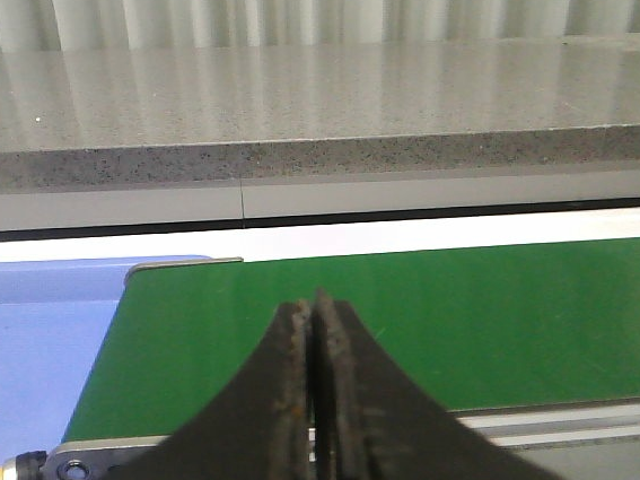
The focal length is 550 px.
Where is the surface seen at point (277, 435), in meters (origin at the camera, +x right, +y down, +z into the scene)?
(-0.005, 0.024, 0.071)

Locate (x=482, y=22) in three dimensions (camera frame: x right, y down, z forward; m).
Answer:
(0.301, -0.403, 1.017)

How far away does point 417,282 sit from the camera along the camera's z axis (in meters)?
0.356

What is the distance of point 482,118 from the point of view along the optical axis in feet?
1.953

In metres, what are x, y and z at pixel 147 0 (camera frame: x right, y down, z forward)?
(-0.312, -0.433, 0.982)

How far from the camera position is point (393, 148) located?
0.552 m

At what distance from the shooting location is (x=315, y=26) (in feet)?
3.335

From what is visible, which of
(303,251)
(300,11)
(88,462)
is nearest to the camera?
(88,462)

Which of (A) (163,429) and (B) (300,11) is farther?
(B) (300,11)

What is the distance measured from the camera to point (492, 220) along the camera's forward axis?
1.897ft

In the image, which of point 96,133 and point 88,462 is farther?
point 96,133

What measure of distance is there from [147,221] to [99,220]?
47mm

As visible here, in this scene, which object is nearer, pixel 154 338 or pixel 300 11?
pixel 154 338

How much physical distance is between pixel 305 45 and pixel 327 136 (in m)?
0.534

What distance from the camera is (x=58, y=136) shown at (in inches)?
22.02

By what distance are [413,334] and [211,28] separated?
864 millimetres

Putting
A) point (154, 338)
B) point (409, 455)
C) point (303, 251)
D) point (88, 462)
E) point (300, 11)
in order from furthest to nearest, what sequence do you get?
point (300, 11) → point (303, 251) → point (154, 338) → point (88, 462) → point (409, 455)

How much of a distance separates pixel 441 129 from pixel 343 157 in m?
0.105

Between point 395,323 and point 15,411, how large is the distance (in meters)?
0.244

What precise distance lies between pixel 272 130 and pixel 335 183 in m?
0.086

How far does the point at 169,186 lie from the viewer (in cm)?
55.6

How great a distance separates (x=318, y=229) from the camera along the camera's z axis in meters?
0.571

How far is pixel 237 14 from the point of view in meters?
0.998
